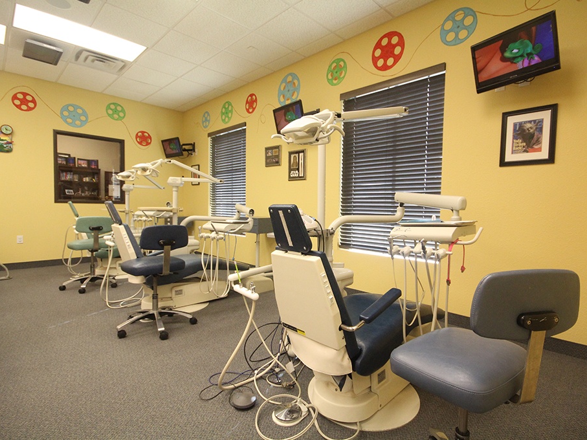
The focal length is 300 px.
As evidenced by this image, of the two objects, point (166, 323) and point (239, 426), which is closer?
point (239, 426)

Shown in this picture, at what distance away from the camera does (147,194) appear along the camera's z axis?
5.80 m

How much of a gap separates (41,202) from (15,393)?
13.7 feet

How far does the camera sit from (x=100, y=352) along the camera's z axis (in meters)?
2.16

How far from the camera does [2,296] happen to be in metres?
3.46

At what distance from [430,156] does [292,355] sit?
209 centimetres

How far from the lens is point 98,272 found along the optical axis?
4.23 meters

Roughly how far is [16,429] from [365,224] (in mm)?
2868

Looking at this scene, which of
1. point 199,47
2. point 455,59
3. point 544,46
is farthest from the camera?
point 199,47

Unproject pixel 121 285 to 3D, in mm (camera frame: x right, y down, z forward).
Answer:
(-2191, 833, 3928)

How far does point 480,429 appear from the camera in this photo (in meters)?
1.35

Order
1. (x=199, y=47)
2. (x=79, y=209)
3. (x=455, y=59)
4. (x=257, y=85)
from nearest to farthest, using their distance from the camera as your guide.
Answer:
1. (x=455, y=59)
2. (x=199, y=47)
3. (x=257, y=85)
4. (x=79, y=209)

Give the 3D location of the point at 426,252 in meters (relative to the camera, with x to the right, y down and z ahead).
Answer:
(0.62, 0.15, 1.35)

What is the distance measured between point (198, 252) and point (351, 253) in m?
3.32

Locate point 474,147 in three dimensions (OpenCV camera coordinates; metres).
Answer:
(1.48, -0.59, 2.36)

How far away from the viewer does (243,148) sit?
4.85m

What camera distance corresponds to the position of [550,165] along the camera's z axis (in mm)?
1998

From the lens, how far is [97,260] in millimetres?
5183

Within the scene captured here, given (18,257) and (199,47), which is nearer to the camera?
(199,47)

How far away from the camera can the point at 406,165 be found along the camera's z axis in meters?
2.86

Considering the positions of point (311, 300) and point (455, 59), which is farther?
point (455, 59)

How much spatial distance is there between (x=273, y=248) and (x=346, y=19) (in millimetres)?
2902

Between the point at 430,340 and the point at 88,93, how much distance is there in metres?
6.16
